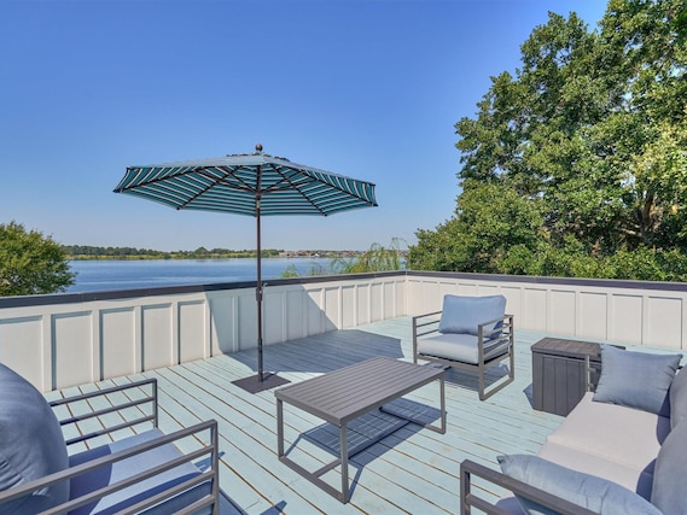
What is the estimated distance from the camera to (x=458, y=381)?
3794mm

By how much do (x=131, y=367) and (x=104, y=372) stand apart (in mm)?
251

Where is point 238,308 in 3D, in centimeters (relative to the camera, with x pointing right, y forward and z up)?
(-143, 492, -69)

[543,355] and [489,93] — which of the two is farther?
[489,93]

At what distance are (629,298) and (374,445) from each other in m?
4.61

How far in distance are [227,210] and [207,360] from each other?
1.93 metres

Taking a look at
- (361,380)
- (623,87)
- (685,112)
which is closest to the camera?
(361,380)

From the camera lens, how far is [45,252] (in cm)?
1561

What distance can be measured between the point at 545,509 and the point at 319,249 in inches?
277

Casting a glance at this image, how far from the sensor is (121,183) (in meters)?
3.29

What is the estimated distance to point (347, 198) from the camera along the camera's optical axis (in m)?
4.39

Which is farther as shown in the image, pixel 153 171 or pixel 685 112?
pixel 685 112

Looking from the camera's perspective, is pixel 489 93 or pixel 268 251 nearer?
pixel 268 251

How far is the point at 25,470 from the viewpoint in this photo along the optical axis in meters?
1.13

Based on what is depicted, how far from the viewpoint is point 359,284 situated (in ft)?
21.4

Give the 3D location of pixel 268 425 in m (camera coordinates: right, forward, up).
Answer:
(-0.59, 2.87, -1.33)

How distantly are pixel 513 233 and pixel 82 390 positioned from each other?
817cm

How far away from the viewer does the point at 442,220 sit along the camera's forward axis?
32.8 ft

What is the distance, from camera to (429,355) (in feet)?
12.1

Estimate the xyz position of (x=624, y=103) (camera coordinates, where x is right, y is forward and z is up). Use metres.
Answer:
(7.39, 9.42, 4.06)

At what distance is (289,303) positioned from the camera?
550 centimetres

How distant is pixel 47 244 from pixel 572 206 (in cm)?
1974

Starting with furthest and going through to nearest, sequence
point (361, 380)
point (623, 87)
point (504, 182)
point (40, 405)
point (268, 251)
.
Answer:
point (504, 182) > point (623, 87) > point (268, 251) > point (361, 380) > point (40, 405)
